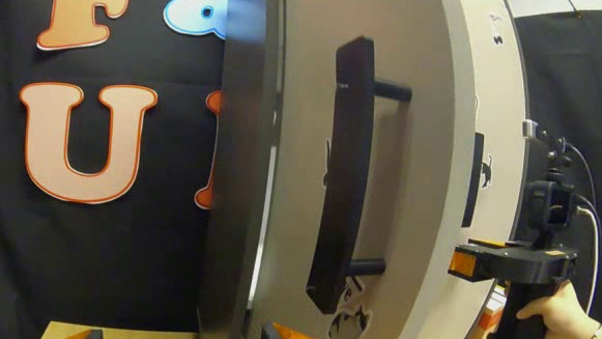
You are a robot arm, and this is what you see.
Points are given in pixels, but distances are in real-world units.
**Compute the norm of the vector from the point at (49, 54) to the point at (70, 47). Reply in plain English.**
I'd say 53 millimetres.

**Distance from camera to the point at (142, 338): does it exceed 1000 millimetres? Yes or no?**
no

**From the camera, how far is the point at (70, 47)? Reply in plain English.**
Somewhere near 543 millimetres.

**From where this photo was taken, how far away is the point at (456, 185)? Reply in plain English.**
It's 134 millimetres away.

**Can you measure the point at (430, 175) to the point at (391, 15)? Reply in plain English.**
~102 millimetres

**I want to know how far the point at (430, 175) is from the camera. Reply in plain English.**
About 144 millimetres from the camera.

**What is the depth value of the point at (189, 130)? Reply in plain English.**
Close to 657 millimetres.

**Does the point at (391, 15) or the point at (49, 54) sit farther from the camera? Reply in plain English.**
That would be the point at (49, 54).

